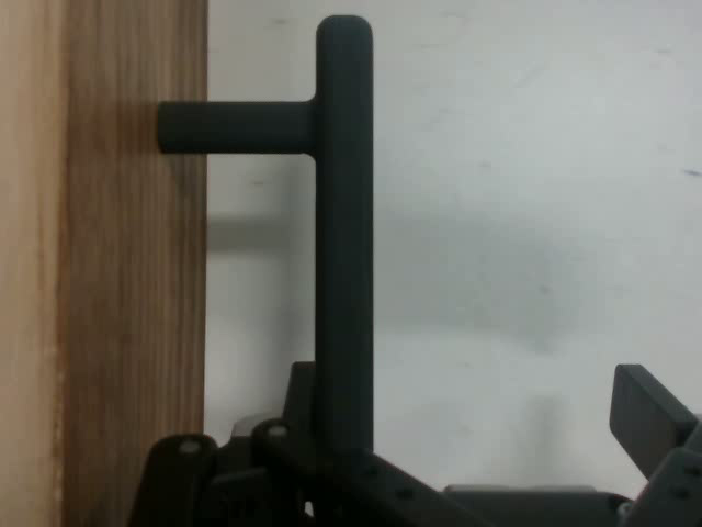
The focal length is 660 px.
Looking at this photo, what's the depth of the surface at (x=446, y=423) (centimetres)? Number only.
24.5
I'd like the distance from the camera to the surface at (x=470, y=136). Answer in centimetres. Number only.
25.0
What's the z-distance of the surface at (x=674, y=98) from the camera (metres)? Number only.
0.247
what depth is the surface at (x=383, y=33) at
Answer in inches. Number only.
10.0
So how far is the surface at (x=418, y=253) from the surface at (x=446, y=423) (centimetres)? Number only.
6.4
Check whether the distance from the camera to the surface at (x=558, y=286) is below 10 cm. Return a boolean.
false
